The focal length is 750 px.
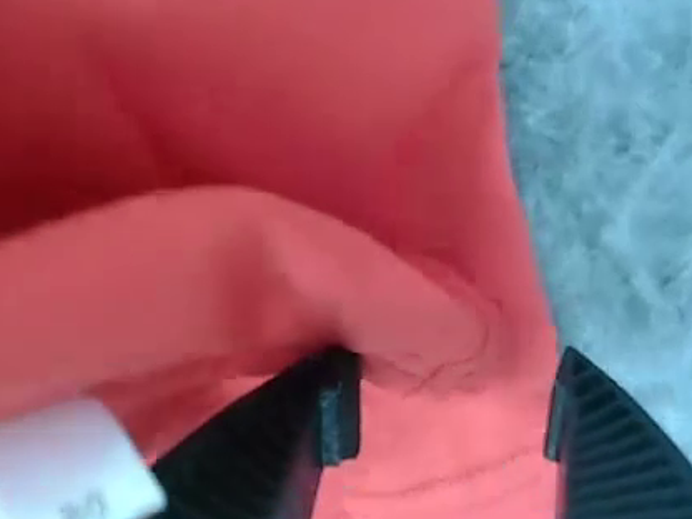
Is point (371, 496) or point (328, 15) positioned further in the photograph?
point (371, 496)

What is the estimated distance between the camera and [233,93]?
4.59 inches

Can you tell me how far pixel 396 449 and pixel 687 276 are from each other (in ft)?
0.205

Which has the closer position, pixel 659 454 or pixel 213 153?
pixel 659 454

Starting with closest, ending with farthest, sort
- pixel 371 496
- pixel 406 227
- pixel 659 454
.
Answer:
1. pixel 659 454
2. pixel 406 227
3. pixel 371 496

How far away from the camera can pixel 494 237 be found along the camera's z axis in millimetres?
117

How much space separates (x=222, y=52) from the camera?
11.3 centimetres

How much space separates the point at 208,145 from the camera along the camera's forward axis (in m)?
0.121

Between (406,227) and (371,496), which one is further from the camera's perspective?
(371,496)

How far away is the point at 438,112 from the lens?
0.113 metres

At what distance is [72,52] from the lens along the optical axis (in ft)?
0.376

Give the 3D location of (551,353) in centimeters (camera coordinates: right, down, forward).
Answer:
(3.6, 1.6, 12.9)

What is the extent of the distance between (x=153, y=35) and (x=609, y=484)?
0.089 m

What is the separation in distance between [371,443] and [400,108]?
0.065m

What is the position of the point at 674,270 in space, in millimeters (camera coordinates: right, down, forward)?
(58, 2, 128)

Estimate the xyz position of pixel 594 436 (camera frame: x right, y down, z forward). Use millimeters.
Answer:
(36, 26, 106)

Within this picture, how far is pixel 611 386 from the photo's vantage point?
4.61 inches

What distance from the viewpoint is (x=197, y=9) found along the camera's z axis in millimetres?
109

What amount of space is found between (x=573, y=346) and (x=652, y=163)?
3.7cm

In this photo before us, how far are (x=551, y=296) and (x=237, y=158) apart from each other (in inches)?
2.36

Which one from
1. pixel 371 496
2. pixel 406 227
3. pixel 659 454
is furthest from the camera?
pixel 371 496

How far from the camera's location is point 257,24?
0.110 meters
